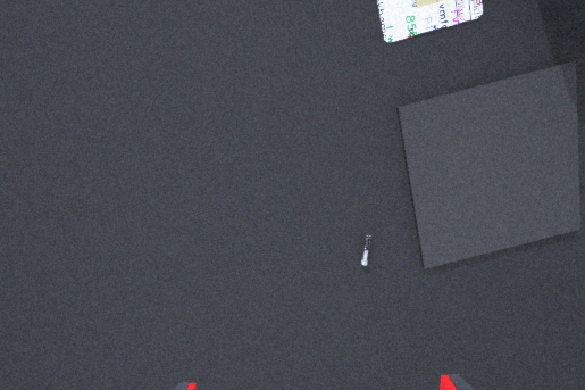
Tell me whether the jaws would still fall short of the tile once pushed 30 centimetres along their axis. No
My fingers vs the tile: how far apart, left to right, in cm? Positive means right. +11.2
In the tool frame, where vertically is the bolt compared with the gripper's line of pointing, in cm? Use signs: + is down. -0.6
What's the sideways correction so the jaws line up with the bolt, in cm? Positive means right. +4.0
Find the gripper-frame vertical offset from the pointing axis to the tile. Use cm. Positive means down. -5.9
By how much should the gripper move forward to bring its tips level with the bolt, in cm? 11.3
